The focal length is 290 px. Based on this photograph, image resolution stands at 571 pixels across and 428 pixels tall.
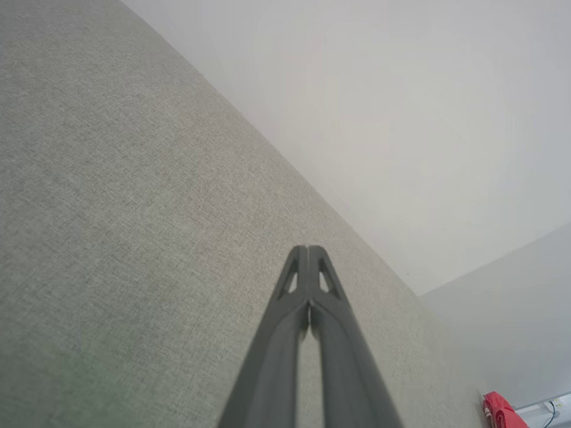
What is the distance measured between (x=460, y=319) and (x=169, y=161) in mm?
977

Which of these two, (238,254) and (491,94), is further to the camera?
(491,94)

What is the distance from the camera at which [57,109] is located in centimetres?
21.4

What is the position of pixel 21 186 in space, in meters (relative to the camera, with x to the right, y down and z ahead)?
(-0.146, -0.015, 0.169)

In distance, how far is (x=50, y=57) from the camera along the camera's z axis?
23.7cm

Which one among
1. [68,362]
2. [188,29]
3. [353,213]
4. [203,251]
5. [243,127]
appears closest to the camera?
[68,362]

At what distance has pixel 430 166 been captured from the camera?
2.066ft

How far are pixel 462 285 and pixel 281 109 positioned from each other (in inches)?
27.63

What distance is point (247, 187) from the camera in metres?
0.317

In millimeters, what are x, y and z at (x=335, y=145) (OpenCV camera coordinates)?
(111, -154, 638)

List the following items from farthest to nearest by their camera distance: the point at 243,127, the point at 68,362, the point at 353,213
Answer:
the point at 353,213 > the point at 243,127 > the point at 68,362

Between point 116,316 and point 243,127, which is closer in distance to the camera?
point 116,316

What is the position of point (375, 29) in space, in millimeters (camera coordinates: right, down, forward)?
(162, -337, 502)

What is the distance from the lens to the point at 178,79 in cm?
35.8

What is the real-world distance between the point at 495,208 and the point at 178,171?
725 millimetres

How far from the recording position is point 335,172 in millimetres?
674

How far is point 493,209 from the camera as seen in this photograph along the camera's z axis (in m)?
0.664

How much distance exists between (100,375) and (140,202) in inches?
4.31

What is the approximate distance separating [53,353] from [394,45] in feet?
2.008

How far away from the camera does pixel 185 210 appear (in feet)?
0.786

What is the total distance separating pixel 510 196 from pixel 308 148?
0.493 metres

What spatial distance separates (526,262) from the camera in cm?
72.9

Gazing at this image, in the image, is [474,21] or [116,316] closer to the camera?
[116,316]
